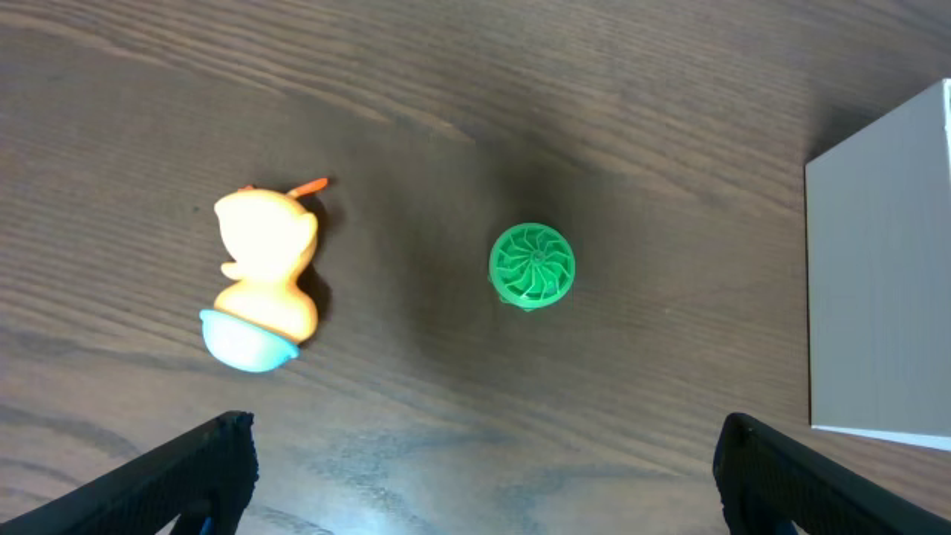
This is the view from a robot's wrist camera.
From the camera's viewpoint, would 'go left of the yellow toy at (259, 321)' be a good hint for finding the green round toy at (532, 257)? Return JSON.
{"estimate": "no"}
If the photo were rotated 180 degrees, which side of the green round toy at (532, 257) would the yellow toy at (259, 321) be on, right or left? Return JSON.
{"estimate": "right"}
